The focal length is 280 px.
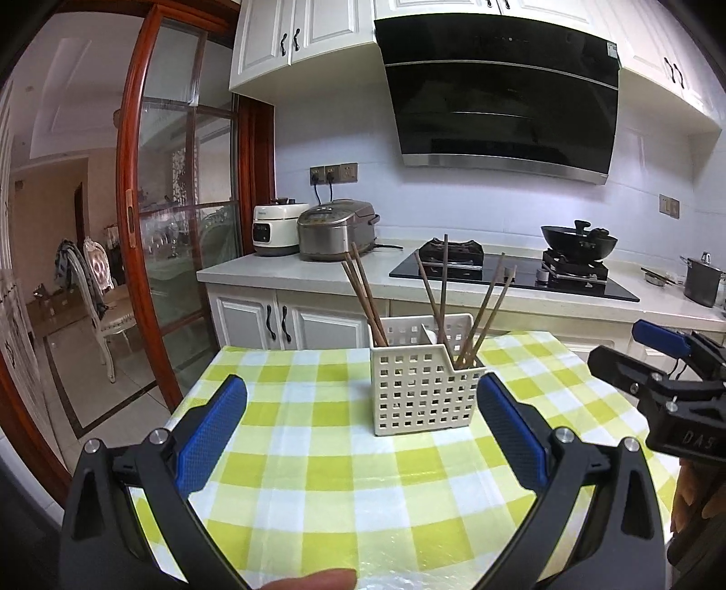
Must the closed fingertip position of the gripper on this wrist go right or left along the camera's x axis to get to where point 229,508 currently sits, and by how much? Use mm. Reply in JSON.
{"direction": "left", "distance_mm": 153}

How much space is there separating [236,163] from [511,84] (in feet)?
4.384

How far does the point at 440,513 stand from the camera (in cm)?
23.1

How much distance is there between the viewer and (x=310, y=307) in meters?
0.858

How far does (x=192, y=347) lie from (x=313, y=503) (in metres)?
1.189

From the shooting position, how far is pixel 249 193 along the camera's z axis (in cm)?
136.0

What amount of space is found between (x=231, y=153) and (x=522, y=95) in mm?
1391

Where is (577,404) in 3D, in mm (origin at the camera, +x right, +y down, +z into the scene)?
(373, 183, 354)

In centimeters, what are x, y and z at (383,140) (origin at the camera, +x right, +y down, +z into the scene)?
(9.6, -72.6, 114.2)

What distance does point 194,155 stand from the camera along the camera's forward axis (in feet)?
3.345

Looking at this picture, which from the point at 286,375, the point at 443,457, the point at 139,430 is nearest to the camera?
the point at 443,457

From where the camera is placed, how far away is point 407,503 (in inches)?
9.84

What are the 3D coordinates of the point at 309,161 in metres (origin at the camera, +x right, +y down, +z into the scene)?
(-0.272, -0.704, 1.302)

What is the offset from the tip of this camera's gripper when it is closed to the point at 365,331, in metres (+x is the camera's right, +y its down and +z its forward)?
(0.008, 0.059, 0.685)

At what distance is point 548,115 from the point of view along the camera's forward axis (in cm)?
68.4

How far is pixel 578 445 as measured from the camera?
2.29 inches

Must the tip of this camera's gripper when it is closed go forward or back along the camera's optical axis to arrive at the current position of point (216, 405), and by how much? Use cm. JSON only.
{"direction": "back", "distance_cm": 4.2}

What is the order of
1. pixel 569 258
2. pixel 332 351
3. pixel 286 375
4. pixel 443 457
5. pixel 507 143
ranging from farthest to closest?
pixel 507 143 > pixel 569 258 > pixel 332 351 > pixel 286 375 > pixel 443 457

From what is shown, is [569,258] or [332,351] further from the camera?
[569,258]

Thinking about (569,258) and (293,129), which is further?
(293,129)

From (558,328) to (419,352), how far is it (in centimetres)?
53.1

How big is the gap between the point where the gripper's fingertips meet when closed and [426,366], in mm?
203

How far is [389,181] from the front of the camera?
3.936ft

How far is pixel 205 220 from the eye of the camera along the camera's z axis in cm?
118.2

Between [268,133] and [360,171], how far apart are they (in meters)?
0.591

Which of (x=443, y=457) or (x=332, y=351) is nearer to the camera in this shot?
(x=443, y=457)

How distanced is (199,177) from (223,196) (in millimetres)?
199
